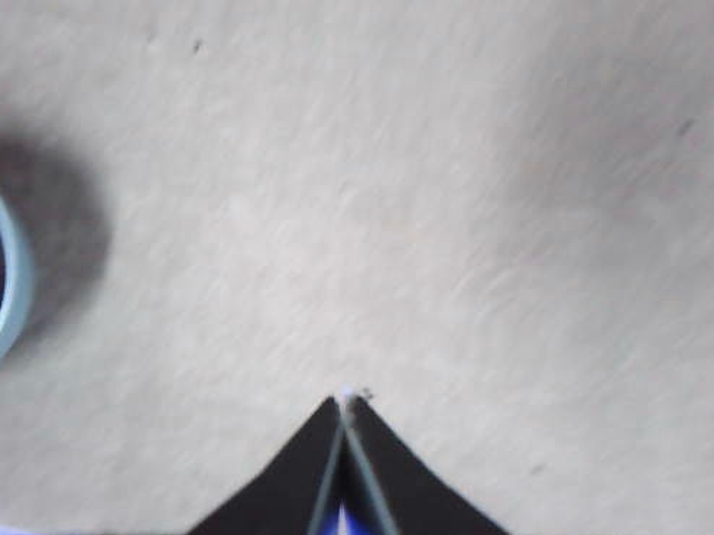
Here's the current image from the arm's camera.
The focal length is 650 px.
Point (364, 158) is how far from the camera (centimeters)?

That's 33.5 cm.

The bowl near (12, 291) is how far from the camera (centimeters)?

That's 26.8 cm.

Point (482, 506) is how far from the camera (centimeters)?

That's 31.3 cm.

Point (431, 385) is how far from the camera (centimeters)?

That's 32.0 cm.

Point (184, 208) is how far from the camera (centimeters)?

That's 33.1 cm.

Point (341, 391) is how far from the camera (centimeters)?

That's 32.0 cm.

